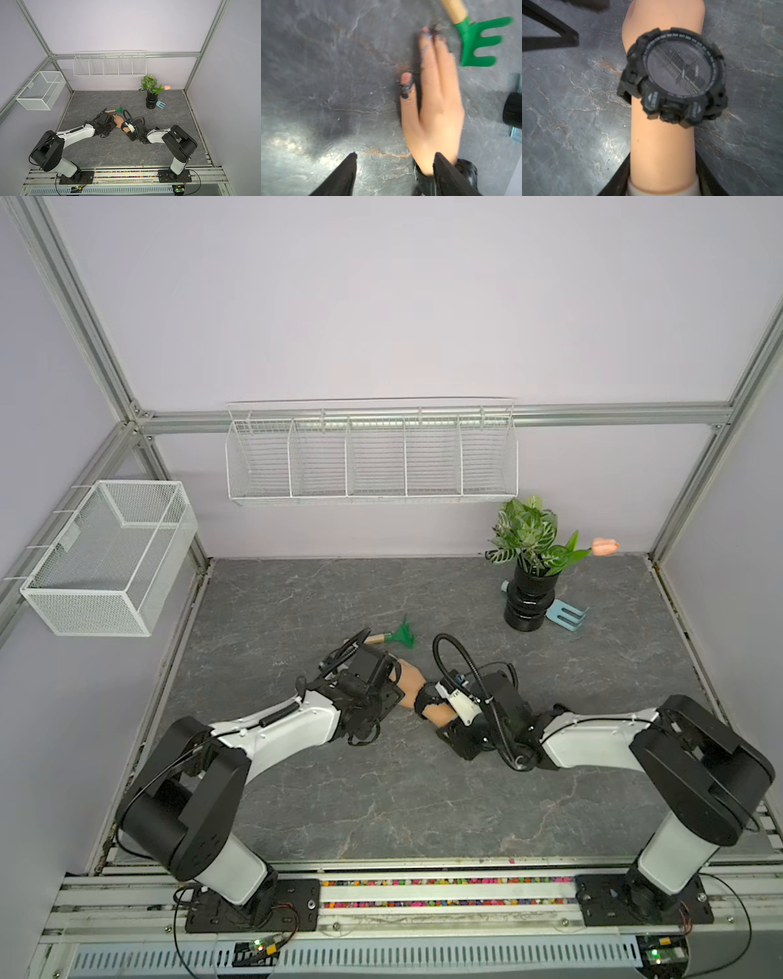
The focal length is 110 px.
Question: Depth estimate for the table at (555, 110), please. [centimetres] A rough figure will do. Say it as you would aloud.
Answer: Fifteen centimetres.

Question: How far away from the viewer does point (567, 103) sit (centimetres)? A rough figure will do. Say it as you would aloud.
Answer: Fifteen centimetres.

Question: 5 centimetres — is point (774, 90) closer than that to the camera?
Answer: No.

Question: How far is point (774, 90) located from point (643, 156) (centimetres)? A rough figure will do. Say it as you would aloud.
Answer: Thirteen centimetres.

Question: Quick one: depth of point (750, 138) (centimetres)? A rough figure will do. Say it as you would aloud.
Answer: Nine centimetres.

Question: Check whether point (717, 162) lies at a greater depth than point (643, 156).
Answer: Yes.

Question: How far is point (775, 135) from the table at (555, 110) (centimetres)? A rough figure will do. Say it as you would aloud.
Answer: Twenty-three centimetres.

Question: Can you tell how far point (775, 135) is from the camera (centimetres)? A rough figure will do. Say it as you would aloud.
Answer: Nine centimetres.

